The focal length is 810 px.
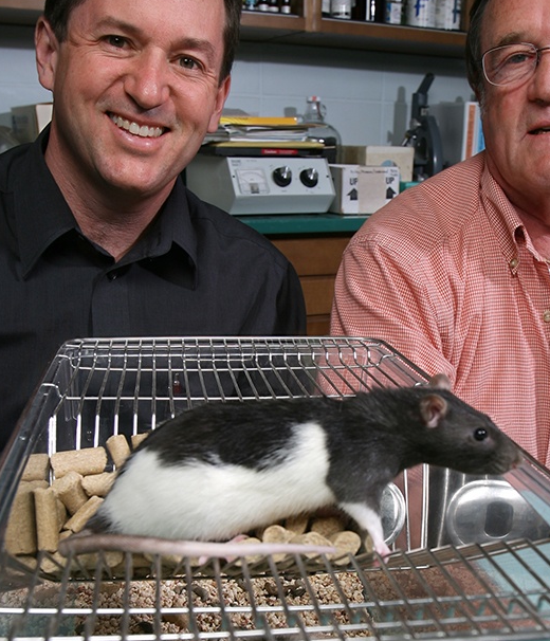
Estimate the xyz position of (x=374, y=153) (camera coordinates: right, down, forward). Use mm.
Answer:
(388, -641, 3132)

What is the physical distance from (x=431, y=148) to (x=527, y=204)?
192 cm

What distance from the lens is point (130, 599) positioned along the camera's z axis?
60cm

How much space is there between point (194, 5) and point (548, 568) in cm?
113

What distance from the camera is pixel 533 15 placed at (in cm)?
147

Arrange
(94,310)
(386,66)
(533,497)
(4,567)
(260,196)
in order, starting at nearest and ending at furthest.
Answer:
(4,567)
(533,497)
(94,310)
(260,196)
(386,66)

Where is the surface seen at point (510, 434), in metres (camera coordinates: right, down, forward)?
(0.44, 0.21, 1.48)

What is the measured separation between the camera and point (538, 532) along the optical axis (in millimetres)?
659

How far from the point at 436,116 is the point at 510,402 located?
2.43 m

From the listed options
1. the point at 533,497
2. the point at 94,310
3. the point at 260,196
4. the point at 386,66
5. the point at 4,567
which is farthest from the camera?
the point at 386,66

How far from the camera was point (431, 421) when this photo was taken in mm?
757

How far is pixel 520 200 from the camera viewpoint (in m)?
1.62

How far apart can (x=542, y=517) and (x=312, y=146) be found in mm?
2435

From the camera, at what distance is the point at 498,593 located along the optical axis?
523 mm

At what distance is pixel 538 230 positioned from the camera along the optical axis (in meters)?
1.63

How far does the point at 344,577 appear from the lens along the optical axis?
72 cm

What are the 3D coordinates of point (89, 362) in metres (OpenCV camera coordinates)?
(-0.23, 0.05, 1.02)

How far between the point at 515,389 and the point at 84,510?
3.25 feet

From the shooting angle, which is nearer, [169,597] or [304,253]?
[169,597]

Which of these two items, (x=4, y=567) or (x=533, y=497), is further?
(x=533, y=497)

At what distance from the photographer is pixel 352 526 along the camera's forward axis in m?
0.76

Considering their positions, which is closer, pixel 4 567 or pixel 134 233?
pixel 4 567

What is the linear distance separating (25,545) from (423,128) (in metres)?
3.12
